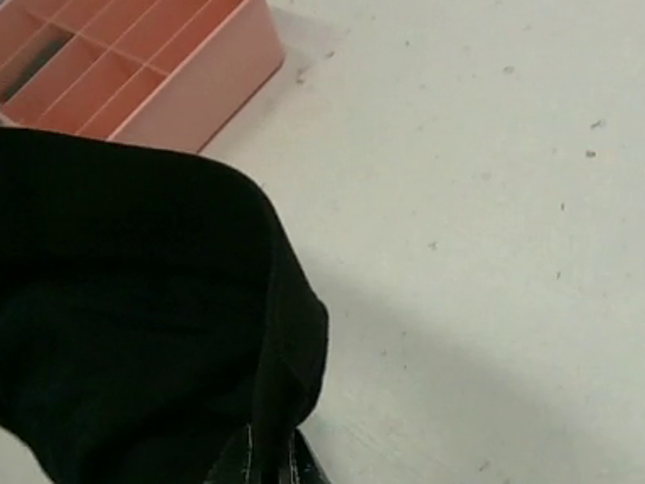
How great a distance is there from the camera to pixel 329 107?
1.911 feet

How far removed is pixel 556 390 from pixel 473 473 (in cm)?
7.0

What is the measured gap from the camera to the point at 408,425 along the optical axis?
405 millimetres

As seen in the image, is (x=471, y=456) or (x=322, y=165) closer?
(x=471, y=456)

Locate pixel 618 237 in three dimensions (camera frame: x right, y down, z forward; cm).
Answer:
(18.8, -0.2, 43.7)

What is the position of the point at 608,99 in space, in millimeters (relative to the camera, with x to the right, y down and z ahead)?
(205, -102, 502)

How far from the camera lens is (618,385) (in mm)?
385

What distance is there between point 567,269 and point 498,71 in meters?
0.19

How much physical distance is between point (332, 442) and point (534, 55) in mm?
342

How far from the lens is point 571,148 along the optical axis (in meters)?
0.49

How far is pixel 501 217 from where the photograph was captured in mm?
471

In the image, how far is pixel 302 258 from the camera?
500 millimetres

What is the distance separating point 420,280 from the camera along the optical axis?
46.1 cm

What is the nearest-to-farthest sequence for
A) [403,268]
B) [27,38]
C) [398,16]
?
[403,268], [398,16], [27,38]

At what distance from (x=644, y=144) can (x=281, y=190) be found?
0.26 m

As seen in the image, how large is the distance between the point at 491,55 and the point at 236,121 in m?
0.22

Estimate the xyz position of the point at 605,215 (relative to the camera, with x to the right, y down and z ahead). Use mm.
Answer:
(184, -16, 449)

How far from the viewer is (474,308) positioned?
0.44 m

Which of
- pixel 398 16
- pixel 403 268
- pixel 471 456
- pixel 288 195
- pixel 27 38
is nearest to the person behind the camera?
pixel 471 456

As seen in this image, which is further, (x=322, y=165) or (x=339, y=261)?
(x=322, y=165)

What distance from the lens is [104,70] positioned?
637mm

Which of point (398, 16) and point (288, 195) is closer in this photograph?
point (288, 195)

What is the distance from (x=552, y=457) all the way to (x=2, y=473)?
0.39 meters
